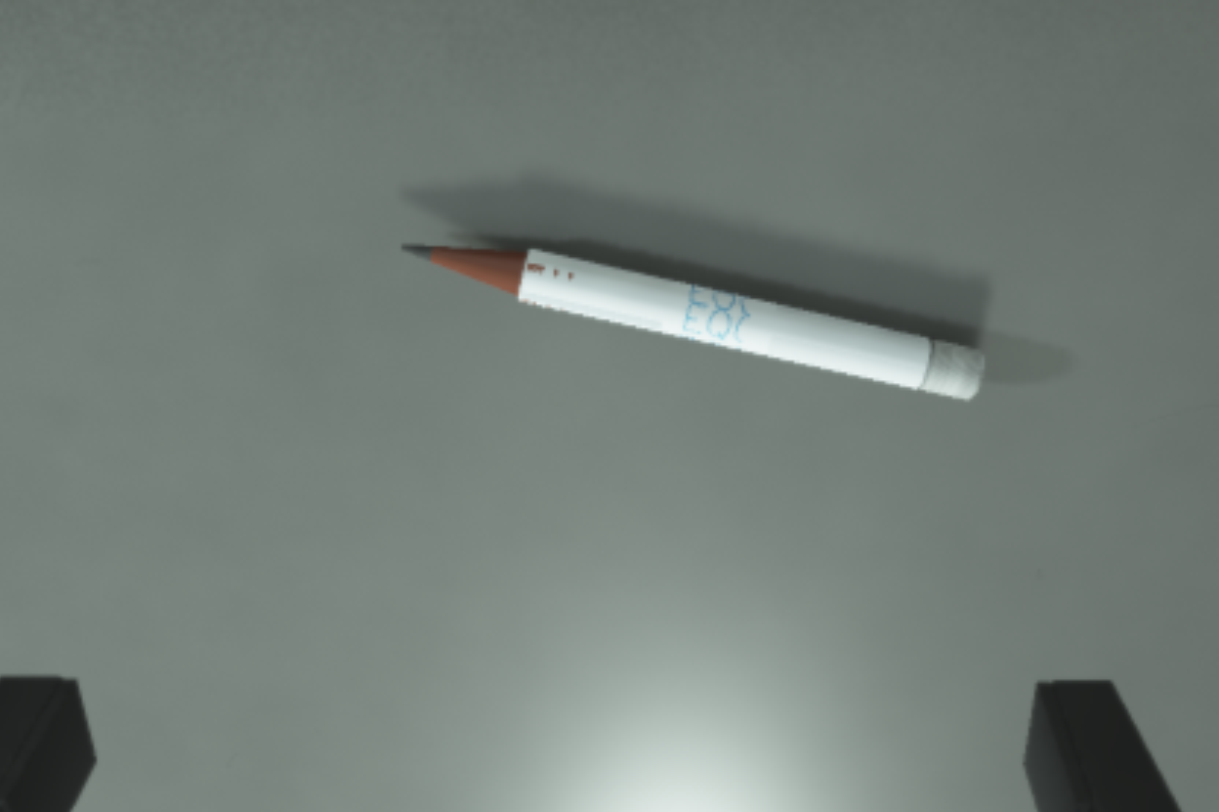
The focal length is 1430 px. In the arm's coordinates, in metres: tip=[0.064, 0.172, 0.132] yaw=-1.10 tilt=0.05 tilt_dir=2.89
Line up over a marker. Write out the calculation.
Marker: pixel (719, 318)
Where the gripper would land: (646, 164)
Error right in the image: about 0.016 m
Error up in the image: about -0.030 m
Image right, in the arm's axes = (cos(yaw), sin(yaw)) = (cos(-1.10), sin(-1.10)) = (0.454, -0.891)
Image up, in the arm's axes = (-sin(yaw), cos(yaw)) = (0.891, 0.454)
Move = error right * image right + error up * image up = 0.016 * (0.454, -0.891) + (-0.030) * (0.891, 0.454) = (-0.019, -0.028) m
New position = tip + move = (0.064, 0.172) + (-0.019, -0.028) = (0.045, 0.144) m
Distance to move = sqrt((-0.019)^2 + (-0.028)^2) = 0.034 m
Lined up to begin with (within 0.02 m)? 0.034 >= 0.02, so no
